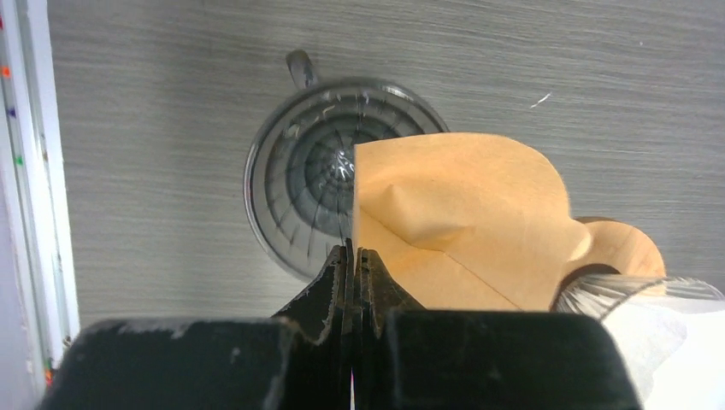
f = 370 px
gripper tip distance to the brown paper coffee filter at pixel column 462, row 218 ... 52 millimeters.
